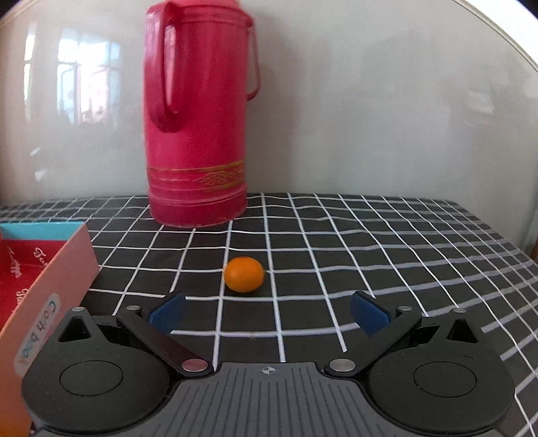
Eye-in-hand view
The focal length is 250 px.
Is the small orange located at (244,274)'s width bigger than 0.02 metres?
Yep.

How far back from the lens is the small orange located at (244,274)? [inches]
7.9 inches from the camera.

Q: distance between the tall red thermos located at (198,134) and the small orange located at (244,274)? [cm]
About 17.1 centimetres, straight-line.

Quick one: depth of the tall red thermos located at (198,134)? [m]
It's about 0.266 metres away.

